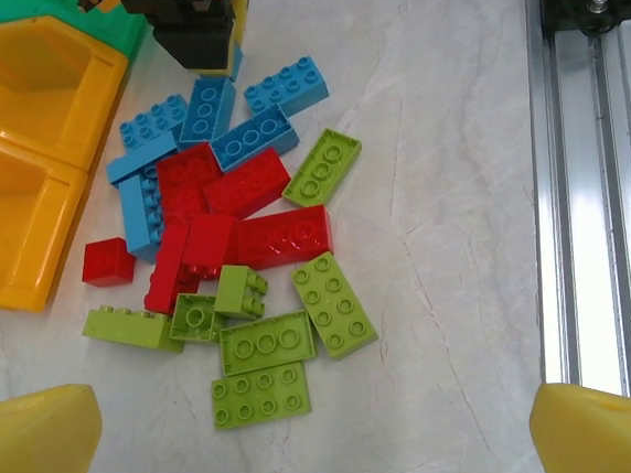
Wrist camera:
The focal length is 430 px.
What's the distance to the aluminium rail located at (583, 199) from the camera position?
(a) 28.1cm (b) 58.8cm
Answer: (a) 28.1cm
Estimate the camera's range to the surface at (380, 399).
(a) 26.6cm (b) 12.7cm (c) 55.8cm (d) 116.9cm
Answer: (a) 26.6cm
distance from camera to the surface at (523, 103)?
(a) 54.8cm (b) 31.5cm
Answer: (b) 31.5cm
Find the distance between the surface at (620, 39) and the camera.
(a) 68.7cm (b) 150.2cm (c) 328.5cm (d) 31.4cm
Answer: (d) 31.4cm
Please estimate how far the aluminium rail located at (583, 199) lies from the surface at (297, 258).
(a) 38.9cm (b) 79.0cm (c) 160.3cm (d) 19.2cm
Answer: (d) 19.2cm
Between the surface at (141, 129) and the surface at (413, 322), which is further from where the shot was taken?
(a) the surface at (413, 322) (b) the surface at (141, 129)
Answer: (b) the surface at (141, 129)
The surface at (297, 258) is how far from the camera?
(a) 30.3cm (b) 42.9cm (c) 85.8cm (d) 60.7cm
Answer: (a) 30.3cm
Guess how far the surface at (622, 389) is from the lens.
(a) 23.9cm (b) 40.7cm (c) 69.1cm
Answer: (a) 23.9cm
